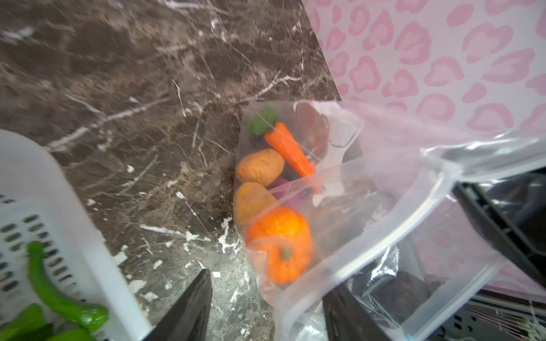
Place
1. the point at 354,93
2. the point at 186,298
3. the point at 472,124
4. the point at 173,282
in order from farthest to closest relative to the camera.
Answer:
1. the point at 354,93
2. the point at 472,124
3. the point at 173,282
4. the point at 186,298

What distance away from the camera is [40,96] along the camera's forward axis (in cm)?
21.6

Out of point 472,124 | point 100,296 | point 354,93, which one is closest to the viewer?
point 100,296

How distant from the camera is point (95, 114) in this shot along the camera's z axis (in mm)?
239

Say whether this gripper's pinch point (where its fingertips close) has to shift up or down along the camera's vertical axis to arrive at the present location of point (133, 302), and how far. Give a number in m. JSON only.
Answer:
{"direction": "down", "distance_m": 0.045}

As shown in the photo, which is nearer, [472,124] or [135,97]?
[135,97]

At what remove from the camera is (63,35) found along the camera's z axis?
0.235 m

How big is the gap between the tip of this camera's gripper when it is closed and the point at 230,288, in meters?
0.236

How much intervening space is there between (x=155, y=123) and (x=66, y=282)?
19.4cm

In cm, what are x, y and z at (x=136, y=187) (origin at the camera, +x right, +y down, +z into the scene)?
(-16.9, 2.1, 24.9)

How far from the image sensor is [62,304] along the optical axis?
0.181 m

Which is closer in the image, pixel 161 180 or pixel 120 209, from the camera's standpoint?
pixel 120 209

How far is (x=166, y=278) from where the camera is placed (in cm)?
25.1

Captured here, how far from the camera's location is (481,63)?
384 millimetres

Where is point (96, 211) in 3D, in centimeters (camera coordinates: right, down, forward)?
(-19.9, 4.6, 22.5)

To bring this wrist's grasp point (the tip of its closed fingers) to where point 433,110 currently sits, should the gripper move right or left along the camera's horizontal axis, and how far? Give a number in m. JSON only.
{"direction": "right", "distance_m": 0.407}

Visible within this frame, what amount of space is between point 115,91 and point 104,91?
1.2 centimetres

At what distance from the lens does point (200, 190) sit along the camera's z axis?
0.291 meters

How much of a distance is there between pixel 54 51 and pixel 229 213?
28.9cm

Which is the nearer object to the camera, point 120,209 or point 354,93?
point 120,209

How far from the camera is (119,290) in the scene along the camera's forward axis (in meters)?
0.145

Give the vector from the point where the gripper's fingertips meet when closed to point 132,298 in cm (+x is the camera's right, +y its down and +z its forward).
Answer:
(-10.2, 4.3, 5.4)

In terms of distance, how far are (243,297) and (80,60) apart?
1.236 ft

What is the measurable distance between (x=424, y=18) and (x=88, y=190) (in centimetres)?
67.1

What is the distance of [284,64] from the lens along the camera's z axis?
43.5cm

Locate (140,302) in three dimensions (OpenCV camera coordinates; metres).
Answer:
(-0.153, 0.151, 0.232)

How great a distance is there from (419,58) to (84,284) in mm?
701
